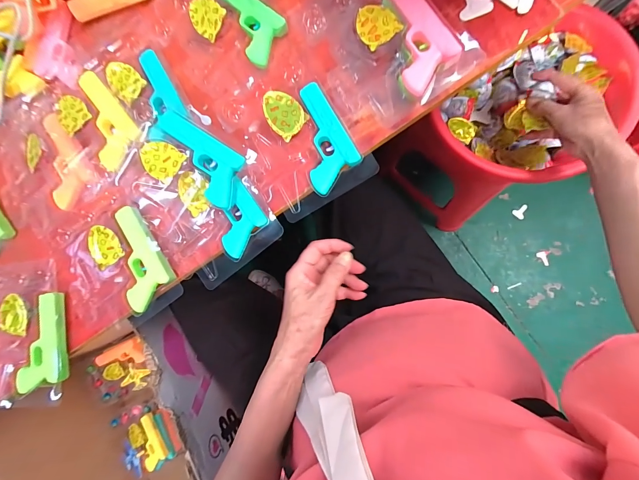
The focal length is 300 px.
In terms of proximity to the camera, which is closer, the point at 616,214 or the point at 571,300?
the point at 616,214

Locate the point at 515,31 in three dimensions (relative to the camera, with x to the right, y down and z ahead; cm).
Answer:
(21.4, -22.8, 32.9)

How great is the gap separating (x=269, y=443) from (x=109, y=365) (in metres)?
0.650

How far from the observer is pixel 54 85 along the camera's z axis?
1.272 ft

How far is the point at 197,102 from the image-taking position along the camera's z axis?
1.229 ft

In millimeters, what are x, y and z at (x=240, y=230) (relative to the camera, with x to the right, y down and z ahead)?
(-91, -11, 346)

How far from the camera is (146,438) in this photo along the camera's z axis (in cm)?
73.6

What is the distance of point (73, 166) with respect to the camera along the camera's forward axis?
1.223ft

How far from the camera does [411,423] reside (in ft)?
0.677

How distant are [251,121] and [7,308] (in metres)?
0.371

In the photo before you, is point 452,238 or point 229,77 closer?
point 229,77

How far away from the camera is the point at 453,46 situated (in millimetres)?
299

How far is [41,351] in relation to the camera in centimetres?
36.9

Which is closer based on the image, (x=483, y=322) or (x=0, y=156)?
(x=483, y=322)

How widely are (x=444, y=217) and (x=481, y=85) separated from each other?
390mm

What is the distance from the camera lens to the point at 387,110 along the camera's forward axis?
1.130 ft

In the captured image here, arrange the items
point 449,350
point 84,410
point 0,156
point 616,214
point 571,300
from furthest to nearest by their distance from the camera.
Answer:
point 571,300, point 84,410, point 0,156, point 616,214, point 449,350

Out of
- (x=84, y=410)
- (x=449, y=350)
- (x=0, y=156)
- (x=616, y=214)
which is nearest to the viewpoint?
(x=449, y=350)

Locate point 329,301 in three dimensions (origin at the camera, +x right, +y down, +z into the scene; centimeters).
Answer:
(1.0, 6.6, 31.9)

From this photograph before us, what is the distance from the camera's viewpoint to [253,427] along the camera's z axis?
0.309 m

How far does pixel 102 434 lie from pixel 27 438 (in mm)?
158

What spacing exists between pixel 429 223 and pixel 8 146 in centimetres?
96.3

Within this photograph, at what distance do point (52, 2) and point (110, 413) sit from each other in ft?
2.790
